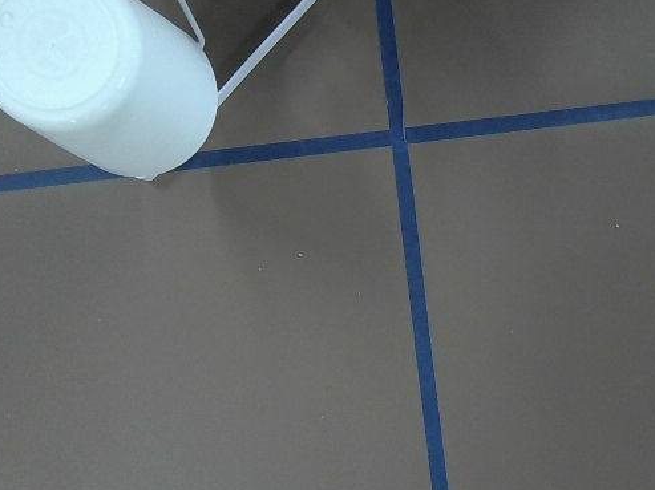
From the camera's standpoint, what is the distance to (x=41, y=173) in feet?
1.25

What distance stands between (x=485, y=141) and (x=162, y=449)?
27.1 centimetres

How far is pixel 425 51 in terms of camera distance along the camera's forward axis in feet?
1.21

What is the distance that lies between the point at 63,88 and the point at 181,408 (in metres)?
0.22

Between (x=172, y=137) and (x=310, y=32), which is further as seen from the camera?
(x=310, y=32)

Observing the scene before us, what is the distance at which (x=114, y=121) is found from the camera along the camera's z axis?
226 mm

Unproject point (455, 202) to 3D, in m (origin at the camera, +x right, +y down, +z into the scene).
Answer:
(0.077, -0.026, 0.370)

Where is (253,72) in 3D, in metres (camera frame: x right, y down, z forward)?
(-0.044, -0.103, 0.374)

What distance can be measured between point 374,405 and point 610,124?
22.3 centimetres

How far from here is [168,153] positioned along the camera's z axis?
27.6cm

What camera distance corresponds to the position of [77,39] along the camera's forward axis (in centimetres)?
21.6

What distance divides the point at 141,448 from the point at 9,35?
25.5cm

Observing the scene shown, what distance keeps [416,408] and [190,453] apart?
140mm

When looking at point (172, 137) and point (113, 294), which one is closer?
point (172, 137)

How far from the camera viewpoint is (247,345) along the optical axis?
37.7 cm

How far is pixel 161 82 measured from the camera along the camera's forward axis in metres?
0.24

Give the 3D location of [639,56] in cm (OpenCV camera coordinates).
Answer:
(18.8, -11.4, 36.4)

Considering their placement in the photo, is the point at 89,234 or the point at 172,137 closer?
the point at 172,137

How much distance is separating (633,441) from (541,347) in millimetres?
82

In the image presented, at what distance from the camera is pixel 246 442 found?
0.38m

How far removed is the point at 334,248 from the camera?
0.37 metres
